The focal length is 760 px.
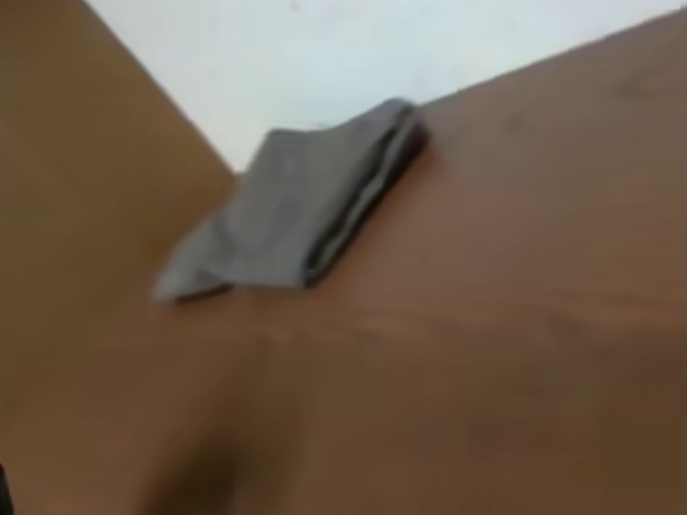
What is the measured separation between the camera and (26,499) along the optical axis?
2.395ft

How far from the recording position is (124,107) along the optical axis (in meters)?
1.075

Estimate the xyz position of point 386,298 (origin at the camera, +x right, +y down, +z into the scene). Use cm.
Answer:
(3.2, 2.9, 55.1)

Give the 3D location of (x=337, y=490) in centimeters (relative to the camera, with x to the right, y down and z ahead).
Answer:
(-0.3, 12.9, 42.1)

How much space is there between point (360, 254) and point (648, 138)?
25.7 centimetres

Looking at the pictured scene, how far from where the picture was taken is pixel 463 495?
0.354 m

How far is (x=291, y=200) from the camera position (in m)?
0.782

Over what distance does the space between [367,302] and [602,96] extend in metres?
0.237

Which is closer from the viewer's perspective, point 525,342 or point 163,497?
point 525,342

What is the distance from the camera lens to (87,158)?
103.8 centimetres

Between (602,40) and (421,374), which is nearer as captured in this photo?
(421,374)

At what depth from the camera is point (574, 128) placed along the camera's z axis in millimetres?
552

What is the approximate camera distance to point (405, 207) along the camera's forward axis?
653 millimetres

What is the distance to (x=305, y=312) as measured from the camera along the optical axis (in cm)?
62.7

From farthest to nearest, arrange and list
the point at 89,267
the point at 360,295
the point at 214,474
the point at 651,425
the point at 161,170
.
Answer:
the point at 161,170 → the point at 89,267 → the point at 360,295 → the point at 214,474 → the point at 651,425

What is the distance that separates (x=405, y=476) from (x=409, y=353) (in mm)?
100

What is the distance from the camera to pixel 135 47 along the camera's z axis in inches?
41.89

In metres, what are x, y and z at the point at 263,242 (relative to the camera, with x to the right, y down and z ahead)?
(-0.078, -0.015, 0.751)

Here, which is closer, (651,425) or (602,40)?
(651,425)

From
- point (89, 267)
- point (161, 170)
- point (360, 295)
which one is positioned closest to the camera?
point (360, 295)

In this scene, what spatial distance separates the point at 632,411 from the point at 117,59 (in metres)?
0.941

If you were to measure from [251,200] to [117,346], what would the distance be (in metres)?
0.245

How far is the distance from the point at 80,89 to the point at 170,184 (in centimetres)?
17.8
